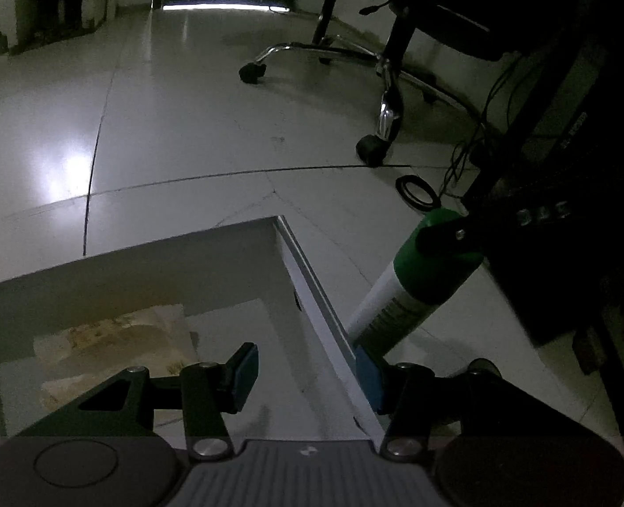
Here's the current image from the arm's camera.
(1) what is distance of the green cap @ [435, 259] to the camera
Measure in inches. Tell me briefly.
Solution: It's roughly 7.3 in from the lens.
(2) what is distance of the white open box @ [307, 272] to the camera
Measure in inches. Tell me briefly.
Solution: It's roughly 9.4 in from the lens.
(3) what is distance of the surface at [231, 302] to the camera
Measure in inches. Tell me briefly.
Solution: It's roughly 13.2 in from the lens.
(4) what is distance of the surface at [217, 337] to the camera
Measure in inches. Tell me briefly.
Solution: It's roughly 12.4 in from the lens.
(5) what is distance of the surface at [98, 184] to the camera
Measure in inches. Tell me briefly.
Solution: It's roughly 15.9 in from the lens.
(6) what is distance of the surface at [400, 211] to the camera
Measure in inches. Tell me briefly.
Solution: It's roughly 20.9 in from the lens.
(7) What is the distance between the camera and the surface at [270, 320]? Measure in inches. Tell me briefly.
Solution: 13.4 in, roughly.
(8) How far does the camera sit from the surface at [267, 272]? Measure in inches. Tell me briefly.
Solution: It's 12.8 in away.
